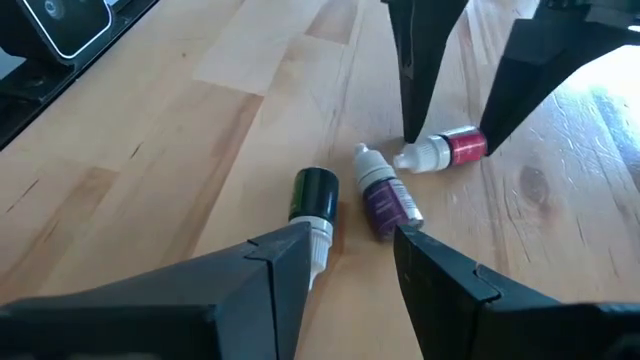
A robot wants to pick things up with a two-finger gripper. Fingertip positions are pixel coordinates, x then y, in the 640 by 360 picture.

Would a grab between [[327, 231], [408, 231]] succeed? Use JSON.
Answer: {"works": false, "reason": "finger_hits_object"}

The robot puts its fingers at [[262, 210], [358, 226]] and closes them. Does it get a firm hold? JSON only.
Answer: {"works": true}

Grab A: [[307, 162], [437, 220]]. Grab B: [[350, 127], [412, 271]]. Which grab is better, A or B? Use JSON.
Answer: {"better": "B", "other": "blocked"}

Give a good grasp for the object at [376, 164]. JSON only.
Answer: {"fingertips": [[366, 141], [390, 254]]}

